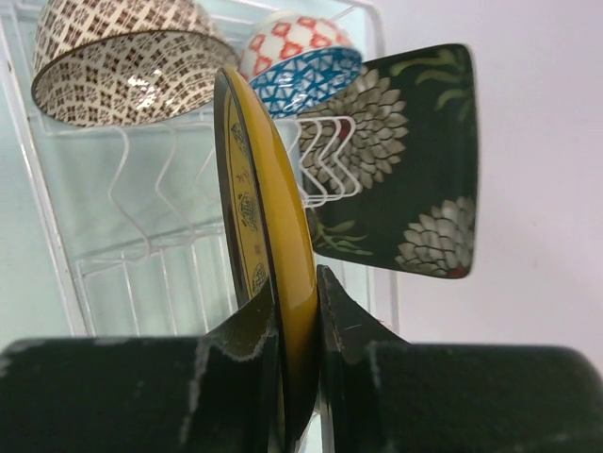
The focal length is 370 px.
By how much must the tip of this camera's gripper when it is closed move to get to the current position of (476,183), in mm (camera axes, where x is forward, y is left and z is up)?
(140, -139, 49)

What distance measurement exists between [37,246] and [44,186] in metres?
0.042

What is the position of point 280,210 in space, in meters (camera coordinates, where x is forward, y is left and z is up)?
(0.102, 0.006, 0.004)

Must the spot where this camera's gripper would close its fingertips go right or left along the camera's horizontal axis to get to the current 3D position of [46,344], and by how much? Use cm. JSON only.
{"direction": "left", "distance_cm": 2.3}

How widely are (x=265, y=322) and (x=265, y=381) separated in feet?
0.080

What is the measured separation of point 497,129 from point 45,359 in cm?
49.4

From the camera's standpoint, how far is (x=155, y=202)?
31.7 centimetres

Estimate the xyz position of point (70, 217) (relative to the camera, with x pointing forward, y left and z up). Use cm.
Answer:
(27.0, 16.8, 0.5)

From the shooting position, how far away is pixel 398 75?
1.056ft

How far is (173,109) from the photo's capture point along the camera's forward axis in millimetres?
273

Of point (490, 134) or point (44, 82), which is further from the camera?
point (490, 134)

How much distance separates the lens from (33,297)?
0.256m

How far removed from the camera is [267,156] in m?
0.109

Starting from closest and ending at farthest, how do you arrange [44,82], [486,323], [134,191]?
[44,82]
[134,191]
[486,323]

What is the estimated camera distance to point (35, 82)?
0.181 meters

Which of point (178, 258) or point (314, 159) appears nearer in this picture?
point (178, 258)

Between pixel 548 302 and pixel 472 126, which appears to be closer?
pixel 472 126

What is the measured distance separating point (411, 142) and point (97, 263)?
282mm

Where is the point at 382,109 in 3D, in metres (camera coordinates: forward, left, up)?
(0.347, -0.076, 0.107)

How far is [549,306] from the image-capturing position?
0.432 meters

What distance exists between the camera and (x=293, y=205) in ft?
0.347

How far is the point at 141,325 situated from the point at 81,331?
4.7 cm

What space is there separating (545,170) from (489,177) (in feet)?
0.196

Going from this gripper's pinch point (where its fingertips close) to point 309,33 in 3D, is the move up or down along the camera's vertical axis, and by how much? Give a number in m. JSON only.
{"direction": "up", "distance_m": 0.154}

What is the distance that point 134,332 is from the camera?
310mm

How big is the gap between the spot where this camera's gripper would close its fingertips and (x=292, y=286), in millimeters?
52

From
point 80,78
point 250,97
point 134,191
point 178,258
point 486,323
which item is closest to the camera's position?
point 250,97
